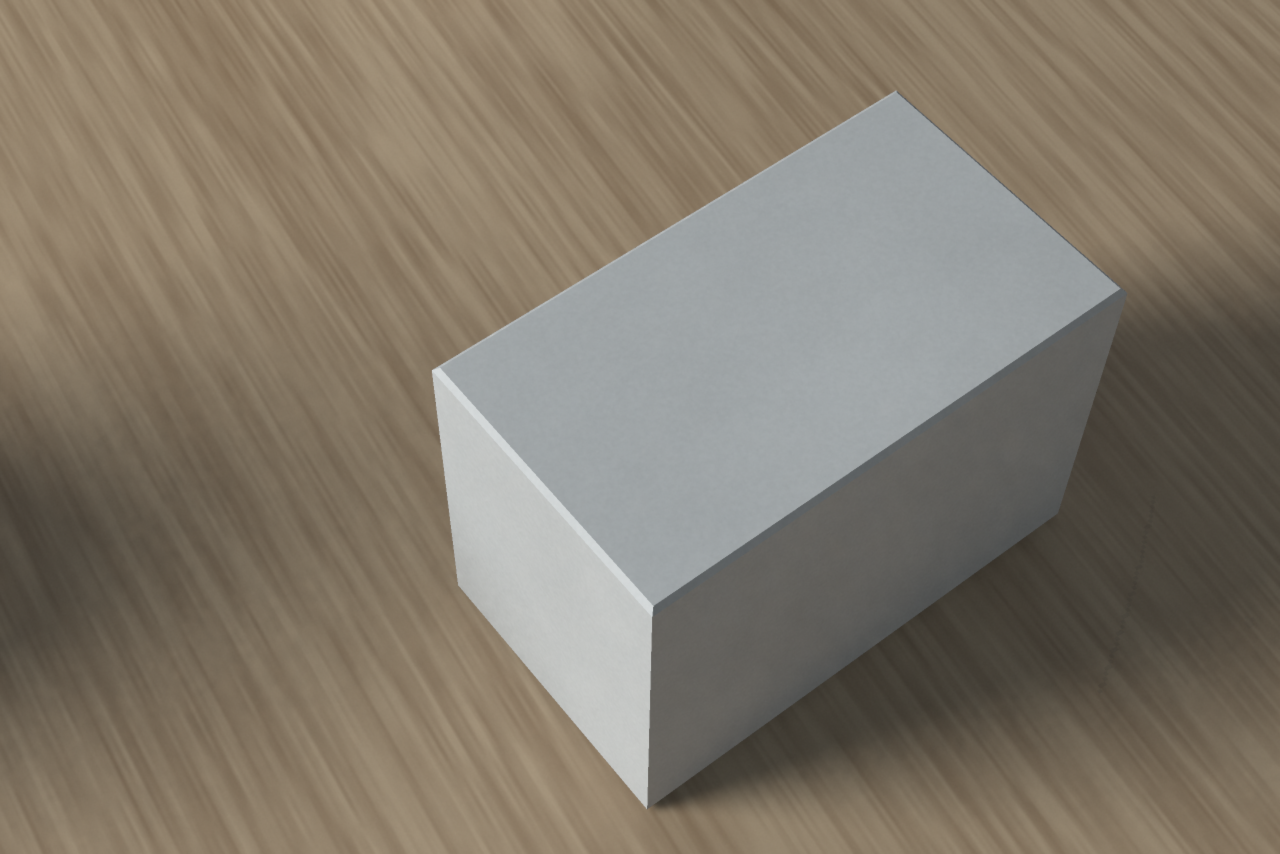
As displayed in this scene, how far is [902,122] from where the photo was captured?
30.9 cm

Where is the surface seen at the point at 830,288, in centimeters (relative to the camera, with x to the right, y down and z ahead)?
(2.6, -1.9, 29.2)

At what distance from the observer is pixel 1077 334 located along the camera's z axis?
291mm

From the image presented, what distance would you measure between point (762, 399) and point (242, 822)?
99mm

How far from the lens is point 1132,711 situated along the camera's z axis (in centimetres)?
32.1

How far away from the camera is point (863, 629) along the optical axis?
31.7 centimetres

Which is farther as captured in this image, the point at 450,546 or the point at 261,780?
the point at 450,546

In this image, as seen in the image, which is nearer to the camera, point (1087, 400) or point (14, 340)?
point (1087, 400)

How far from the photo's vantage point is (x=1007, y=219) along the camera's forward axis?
299mm

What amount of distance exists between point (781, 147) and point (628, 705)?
0.129 m

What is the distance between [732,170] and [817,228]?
0.085 metres

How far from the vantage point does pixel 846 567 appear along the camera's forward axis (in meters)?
0.295

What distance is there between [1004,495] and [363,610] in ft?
0.322

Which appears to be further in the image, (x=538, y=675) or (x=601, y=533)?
(x=538, y=675)

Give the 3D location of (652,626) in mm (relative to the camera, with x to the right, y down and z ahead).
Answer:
(2, 25, 266)

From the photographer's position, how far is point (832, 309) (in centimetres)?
29.0

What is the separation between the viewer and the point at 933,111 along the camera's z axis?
1.273 feet
